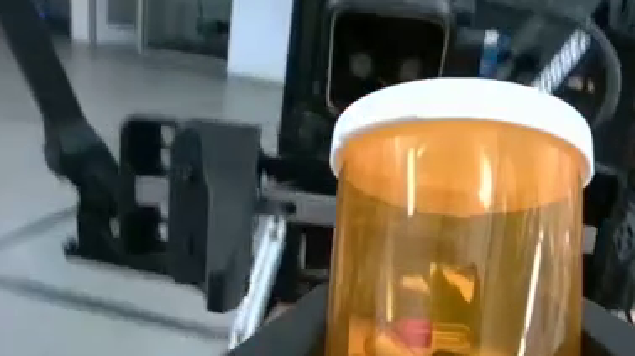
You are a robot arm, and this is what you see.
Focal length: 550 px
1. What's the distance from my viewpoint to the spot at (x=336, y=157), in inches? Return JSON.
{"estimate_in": 3.8}
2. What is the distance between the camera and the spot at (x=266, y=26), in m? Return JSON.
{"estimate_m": 4.960}
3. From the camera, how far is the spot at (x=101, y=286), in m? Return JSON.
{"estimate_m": 2.213}
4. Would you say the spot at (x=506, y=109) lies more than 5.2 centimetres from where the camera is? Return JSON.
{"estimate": true}
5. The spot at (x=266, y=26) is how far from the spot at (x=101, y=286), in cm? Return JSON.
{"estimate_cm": 328.8}
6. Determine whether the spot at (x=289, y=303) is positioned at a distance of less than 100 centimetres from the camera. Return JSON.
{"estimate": true}
